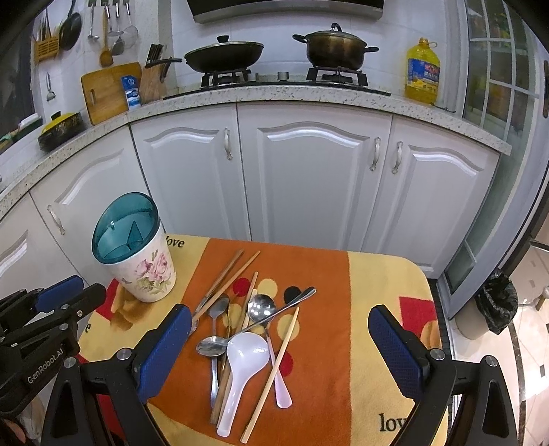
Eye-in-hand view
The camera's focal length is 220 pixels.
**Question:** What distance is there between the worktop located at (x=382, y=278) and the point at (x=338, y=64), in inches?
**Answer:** around 28.9 in

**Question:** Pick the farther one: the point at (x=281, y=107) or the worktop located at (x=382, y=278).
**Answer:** the point at (x=281, y=107)

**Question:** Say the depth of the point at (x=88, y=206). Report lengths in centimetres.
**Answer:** around 54.0 cm

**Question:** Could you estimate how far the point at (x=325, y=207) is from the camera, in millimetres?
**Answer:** around 740 mm

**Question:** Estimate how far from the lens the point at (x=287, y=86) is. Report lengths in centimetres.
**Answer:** around 50.3 cm

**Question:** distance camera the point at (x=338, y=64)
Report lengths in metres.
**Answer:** around 0.626 m

